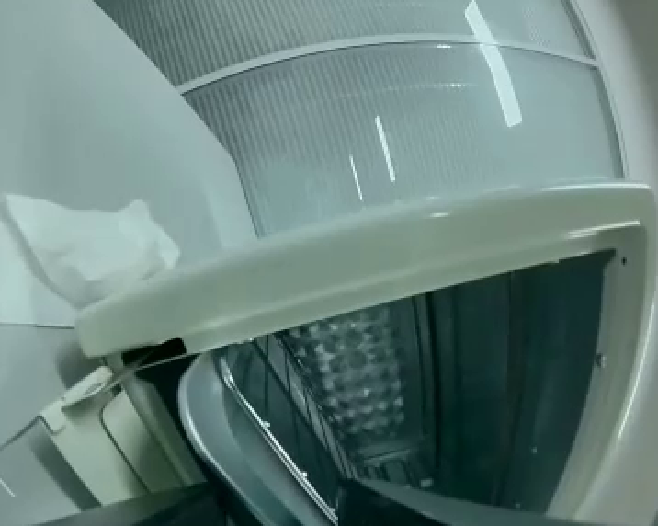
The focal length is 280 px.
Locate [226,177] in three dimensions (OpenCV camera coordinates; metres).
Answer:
(-0.216, -0.196, 0.596)

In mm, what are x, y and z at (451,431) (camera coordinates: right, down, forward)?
(161, 197, 296)

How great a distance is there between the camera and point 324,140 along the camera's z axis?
84.4 centimetres

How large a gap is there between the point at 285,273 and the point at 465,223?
5.4 centimetres

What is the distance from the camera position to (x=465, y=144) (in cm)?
89.6

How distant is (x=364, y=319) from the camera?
33.7 centimetres

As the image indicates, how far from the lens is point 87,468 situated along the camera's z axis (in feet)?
0.153

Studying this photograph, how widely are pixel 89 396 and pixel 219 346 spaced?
1.94 inches

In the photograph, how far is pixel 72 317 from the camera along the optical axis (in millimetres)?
86

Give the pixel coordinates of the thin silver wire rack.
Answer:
(276,414)

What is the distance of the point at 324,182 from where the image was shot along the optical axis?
853mm

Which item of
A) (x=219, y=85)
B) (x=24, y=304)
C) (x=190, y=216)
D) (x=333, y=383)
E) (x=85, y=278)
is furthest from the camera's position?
(x=219, y=85)

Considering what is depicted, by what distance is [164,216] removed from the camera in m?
0.221

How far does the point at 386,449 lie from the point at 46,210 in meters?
0.449

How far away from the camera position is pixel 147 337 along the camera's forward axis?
0.239 ft

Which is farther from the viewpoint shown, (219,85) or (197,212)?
(219,85)

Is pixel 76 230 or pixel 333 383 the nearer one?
pixel 76 230

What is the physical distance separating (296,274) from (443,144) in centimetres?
97.3

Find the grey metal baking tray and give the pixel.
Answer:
(260,480)
